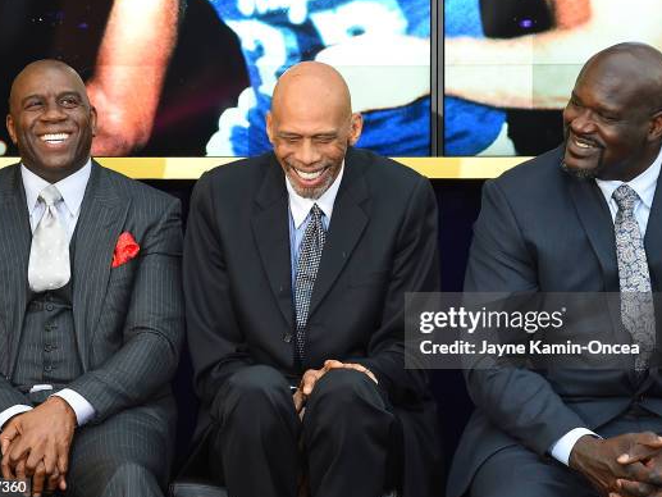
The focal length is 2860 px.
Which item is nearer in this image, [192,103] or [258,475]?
[258,475]

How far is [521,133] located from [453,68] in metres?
0.32

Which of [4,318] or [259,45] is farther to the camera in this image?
[259,45]

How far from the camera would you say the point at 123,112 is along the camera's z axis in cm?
988

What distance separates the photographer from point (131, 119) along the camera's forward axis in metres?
9.89

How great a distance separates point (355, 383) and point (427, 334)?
962 mm

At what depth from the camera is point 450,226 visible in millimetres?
9773

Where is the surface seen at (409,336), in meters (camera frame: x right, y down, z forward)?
(0.22, 0.25, 8.16)

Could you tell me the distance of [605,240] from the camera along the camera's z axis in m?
7.70

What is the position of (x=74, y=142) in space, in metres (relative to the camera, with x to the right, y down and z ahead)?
(-0.76, -0.31, 8.48)

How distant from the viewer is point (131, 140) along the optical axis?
988 centimetres

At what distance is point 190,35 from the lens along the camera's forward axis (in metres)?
9.84

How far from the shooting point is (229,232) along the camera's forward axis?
8.23 m

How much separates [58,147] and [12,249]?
14.3 inches

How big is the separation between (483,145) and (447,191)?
0.67 ft

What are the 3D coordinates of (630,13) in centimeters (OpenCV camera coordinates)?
(102, -80, 969)

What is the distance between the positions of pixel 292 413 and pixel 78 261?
1.14 meters

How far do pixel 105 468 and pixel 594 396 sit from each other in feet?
4.36

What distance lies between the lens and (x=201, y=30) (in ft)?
32.2

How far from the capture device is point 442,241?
9781 millimetres
